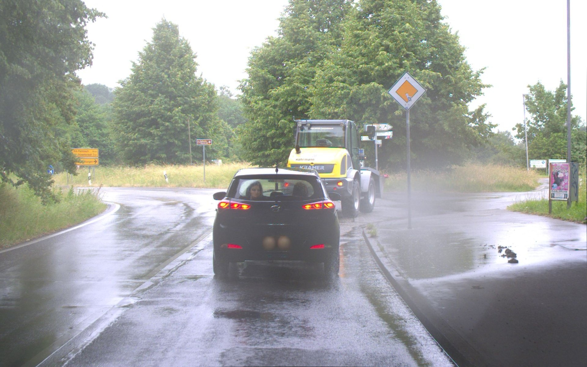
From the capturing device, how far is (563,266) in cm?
1377

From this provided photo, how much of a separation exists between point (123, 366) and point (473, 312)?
377cm

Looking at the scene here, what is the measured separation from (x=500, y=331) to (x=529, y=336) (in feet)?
1.35

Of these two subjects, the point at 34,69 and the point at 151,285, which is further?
the point at 34,69

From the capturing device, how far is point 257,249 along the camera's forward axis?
13332 millimetres

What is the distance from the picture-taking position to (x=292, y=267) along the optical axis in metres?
13.5

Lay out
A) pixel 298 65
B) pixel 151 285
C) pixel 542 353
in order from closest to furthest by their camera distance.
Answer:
1. pixel 542 353
2. pixel 151 285
3. pixel 298 65

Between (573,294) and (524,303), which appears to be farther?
(573,294)

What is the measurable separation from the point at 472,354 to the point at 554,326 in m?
1.37

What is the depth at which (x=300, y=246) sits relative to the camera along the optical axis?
43.8 ft

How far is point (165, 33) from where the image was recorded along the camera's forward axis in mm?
79090

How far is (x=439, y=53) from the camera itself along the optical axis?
165ft

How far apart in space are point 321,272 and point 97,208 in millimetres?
15665

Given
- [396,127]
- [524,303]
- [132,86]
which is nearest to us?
[524,303]

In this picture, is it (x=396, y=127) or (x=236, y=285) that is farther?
(x=396, y=127)

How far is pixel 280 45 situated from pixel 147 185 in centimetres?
1157

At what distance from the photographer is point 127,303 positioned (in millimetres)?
11245

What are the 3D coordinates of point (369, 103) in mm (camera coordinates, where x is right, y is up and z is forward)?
(3781, 3670, 50973)

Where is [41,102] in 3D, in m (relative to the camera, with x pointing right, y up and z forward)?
(-5.14, 1.57, 21.55)

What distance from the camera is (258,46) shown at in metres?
62.7

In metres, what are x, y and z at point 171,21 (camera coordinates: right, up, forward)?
(-9.07, 11.85, 79.03)

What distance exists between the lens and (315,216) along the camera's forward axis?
13.4 m

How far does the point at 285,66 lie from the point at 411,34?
12.8 meters
